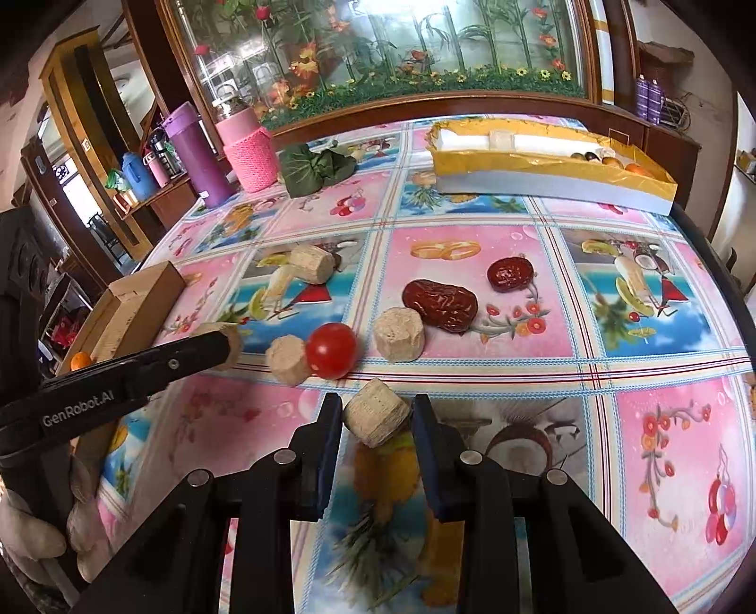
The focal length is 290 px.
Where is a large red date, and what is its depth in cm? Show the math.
Pixel: (441, 305)
Edge pixels: (431, 326), (445, 284)
Span in pixels = √((445 − 431)² + (326 − 284)²) = 44 px
Real span ≈ 2.5 cm
Distance from the camera = focal length × real span / span in pixels = 290 × 2.5 / 44 = 16.5 cm
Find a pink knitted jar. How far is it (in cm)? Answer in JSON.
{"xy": [248, 147], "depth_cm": 36.3}
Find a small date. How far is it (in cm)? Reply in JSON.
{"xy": [511, 274], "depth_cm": 16.4}
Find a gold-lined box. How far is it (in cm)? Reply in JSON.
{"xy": [548, 163], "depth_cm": 19.7}
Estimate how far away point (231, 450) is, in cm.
14.8
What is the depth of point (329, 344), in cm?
14.9
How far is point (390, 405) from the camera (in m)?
0.108
